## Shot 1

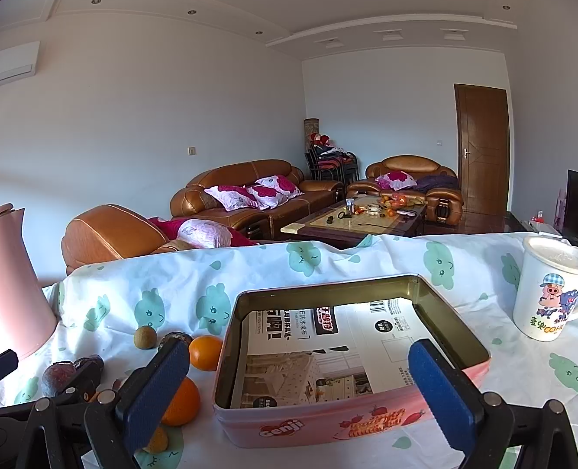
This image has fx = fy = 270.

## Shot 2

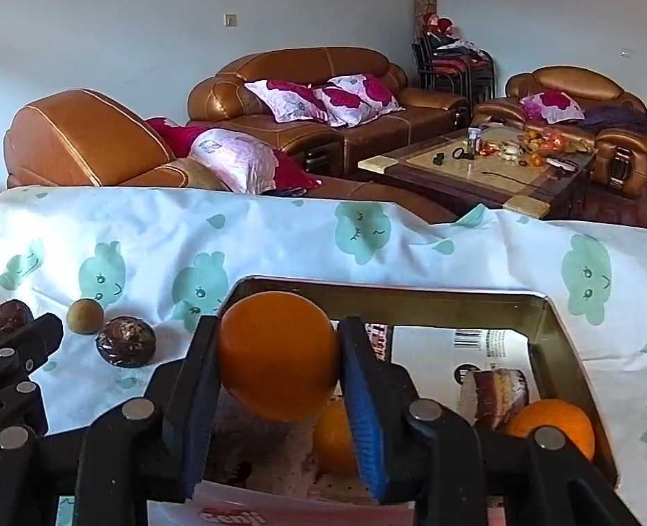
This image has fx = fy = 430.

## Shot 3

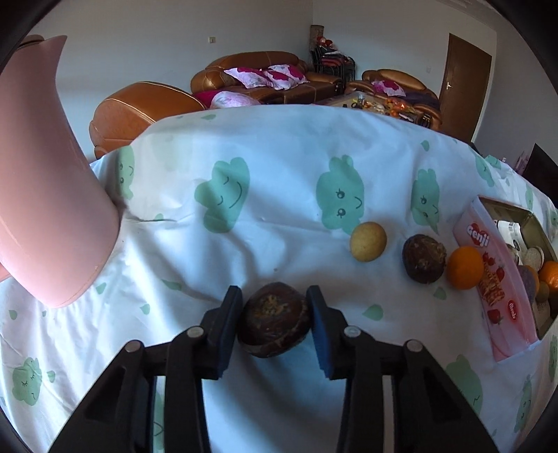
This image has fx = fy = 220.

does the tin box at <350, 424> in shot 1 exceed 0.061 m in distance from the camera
yes
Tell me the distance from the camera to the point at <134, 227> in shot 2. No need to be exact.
approx. 0.3 m
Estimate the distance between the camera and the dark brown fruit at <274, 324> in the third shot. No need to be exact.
approx. 0.1 m
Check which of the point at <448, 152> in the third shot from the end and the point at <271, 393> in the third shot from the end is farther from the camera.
the point at <448, 152> in the third shot from the end
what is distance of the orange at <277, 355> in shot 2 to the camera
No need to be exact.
approx. 0.1 m
